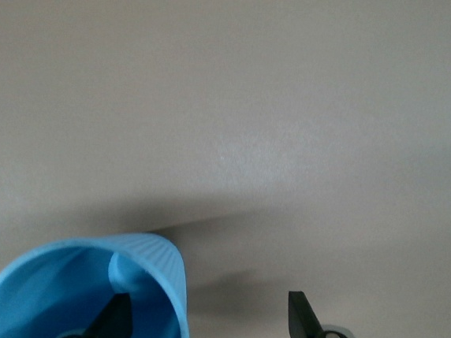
**Question:** In this image, how far are the gripper's fingertips from the cup at column 55, row 292? Give it in centimeters.
**Answer:** ~8.3 centimetres

